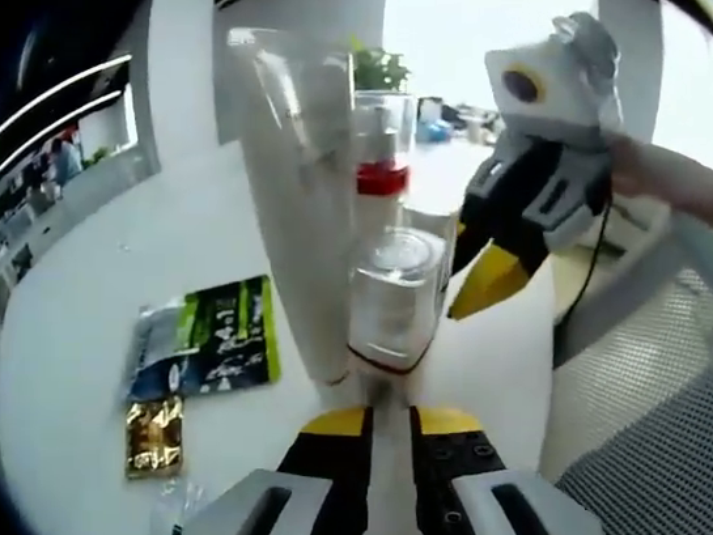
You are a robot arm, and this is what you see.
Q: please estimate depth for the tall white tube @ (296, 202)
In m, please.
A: 0.078
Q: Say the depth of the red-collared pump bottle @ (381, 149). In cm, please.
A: 11.6
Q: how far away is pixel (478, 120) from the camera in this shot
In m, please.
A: 1.011
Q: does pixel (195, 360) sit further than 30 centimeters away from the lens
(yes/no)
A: no
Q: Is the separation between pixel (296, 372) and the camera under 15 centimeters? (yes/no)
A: no
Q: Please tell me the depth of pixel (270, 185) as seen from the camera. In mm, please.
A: 73
